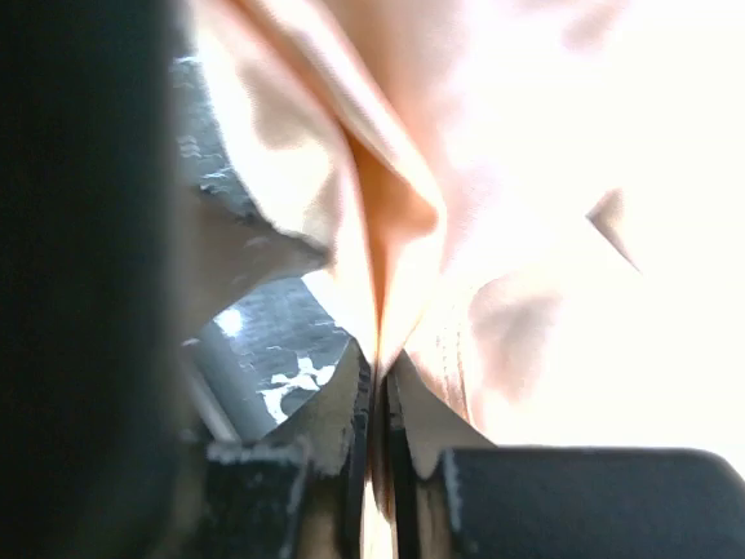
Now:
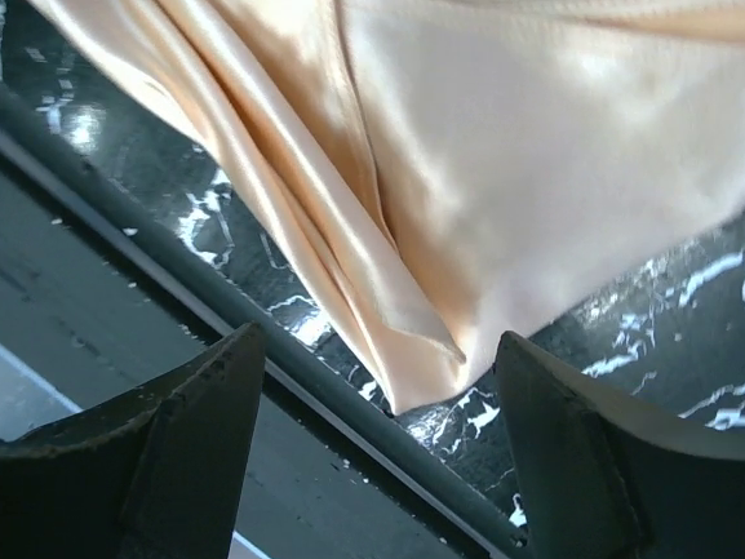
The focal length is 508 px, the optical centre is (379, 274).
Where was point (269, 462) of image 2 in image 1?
out of view
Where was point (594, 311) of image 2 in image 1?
out of view
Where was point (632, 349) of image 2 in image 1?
out of view
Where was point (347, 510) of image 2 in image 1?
out of view
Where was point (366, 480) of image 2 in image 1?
out of view
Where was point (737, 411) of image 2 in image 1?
out of view
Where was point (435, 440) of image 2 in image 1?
out of view
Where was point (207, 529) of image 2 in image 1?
on the gripper
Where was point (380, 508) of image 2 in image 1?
out of view
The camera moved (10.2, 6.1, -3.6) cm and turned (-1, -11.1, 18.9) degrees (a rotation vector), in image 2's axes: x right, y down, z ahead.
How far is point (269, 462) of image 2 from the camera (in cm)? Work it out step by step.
Same point in image 1: out of view, so can't triangulate
Depth ≈ 29.2 cm
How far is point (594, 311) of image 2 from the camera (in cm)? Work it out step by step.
Same point in image 1: out of view, so can't triangulate
Depth ≈ 19.7 cm
